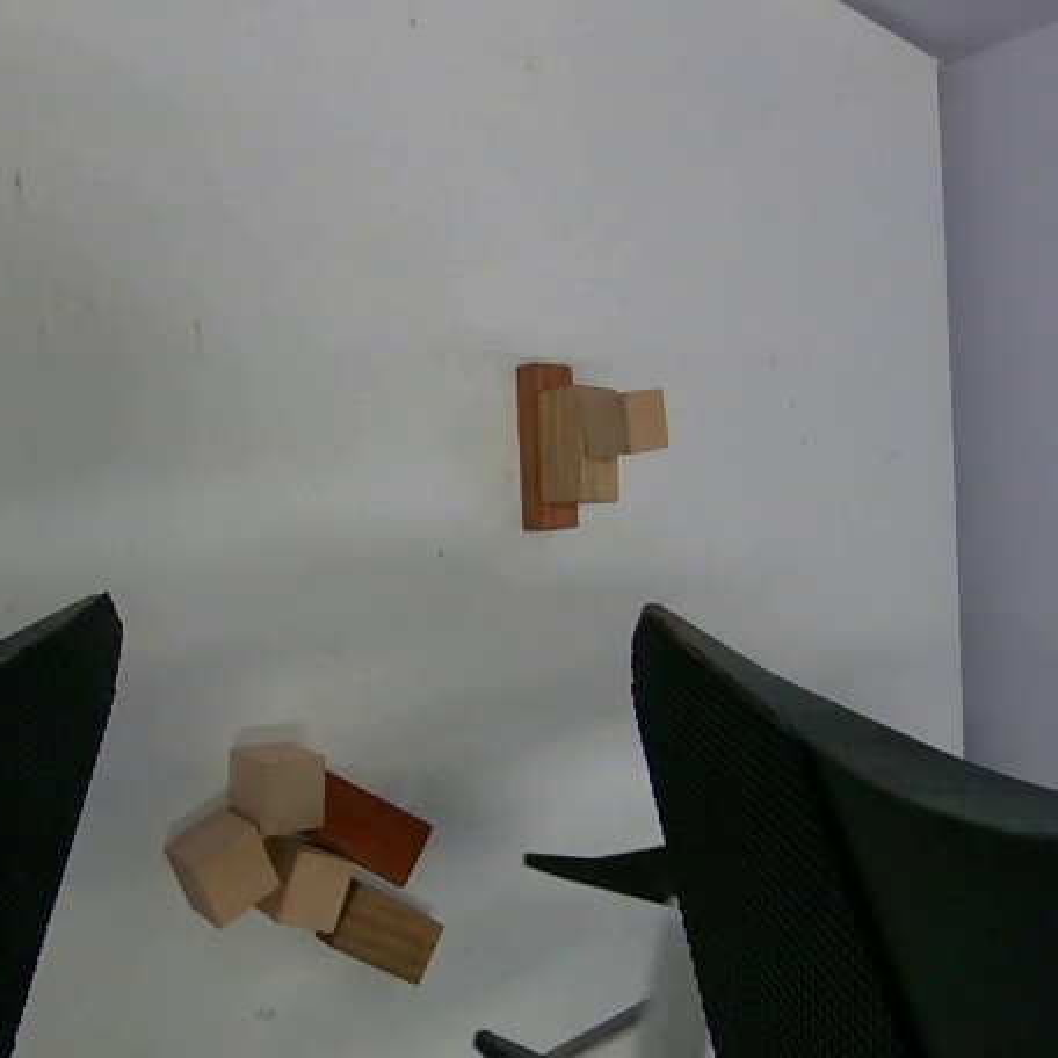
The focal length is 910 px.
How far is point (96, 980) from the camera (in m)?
0.35
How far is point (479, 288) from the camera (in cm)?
48.0
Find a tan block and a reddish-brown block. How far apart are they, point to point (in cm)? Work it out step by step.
Tan block: at (307, 901), depth ≈ 37.7 cm
Reddish-brown block: at (365, 831), depth ≈ 40.4 cm
Offset in the image plane ≈ 3.0 cm
Depth offset = 40.4 - 37.7 = 2.7 cm
Straight-line distance = √(offset in the image plane² + depth offset²) = √(3.0² + 2.7²) = 4.0 cm
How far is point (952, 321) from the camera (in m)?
0.84
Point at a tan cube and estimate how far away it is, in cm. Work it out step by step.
Position in the image: (219, 859)
Opposite edges: (196, 827), (249, 906)
Span in the image = √((249 - 196)² + (906 - 827)²) = 95 px
Physical span ≈ 3.8 cm
Distance from the camera = focal length · physical span / span in the image = 910 · 3.8 / 95 = 36.4 cm
